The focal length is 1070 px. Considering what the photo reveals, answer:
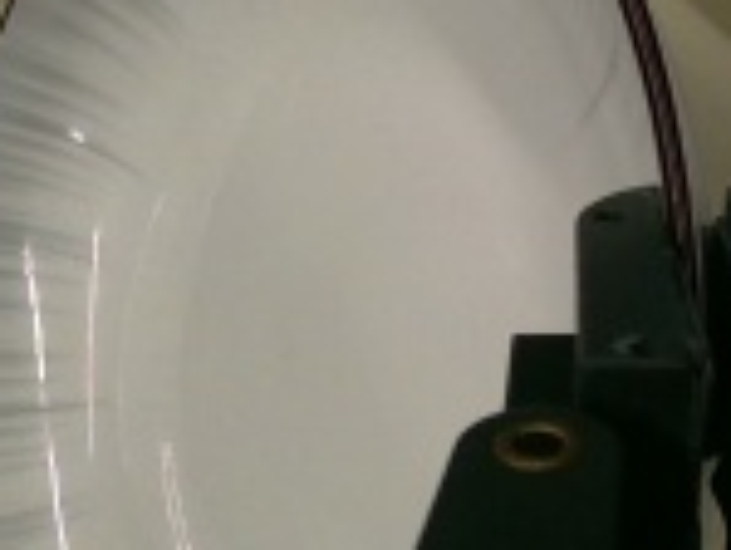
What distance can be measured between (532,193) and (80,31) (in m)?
0.10

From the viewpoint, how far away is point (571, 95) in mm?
125

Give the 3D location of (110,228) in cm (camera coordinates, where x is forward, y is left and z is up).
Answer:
(20.2, 4.3, 0.9)

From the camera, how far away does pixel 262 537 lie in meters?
0.18

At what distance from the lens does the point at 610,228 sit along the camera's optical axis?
0.310ft

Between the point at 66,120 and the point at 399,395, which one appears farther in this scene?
the point at 66,120

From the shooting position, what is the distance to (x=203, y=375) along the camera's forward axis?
19.0 centimetres

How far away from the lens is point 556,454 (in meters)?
0.07

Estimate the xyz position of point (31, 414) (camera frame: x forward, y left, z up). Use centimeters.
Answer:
(20.1, 5.5, -2.4)

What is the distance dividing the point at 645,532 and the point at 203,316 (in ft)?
0.41

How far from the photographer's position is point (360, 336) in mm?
170

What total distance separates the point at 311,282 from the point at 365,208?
1.6 cm

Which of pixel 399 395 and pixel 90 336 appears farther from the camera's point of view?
pixel 90 336

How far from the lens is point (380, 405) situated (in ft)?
0.55

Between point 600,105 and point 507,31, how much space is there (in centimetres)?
2.2

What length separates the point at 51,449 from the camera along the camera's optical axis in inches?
7.84

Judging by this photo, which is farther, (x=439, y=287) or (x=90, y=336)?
(x=90, y=336)

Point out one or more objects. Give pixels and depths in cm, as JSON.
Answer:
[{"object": "plate", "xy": [282, 247], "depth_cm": 18.1}]
